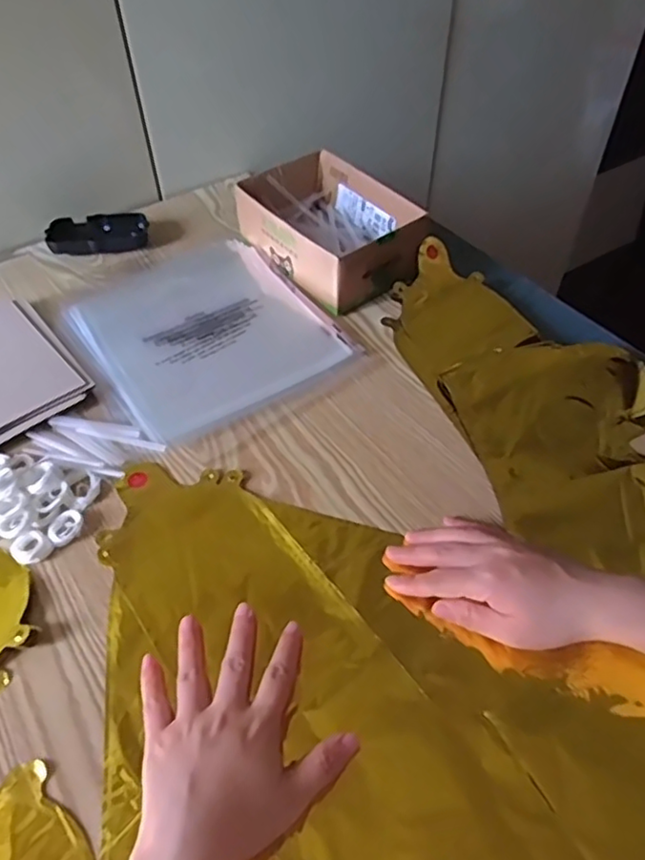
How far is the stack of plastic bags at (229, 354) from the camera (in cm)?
63.1
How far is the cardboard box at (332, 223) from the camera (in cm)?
68.0
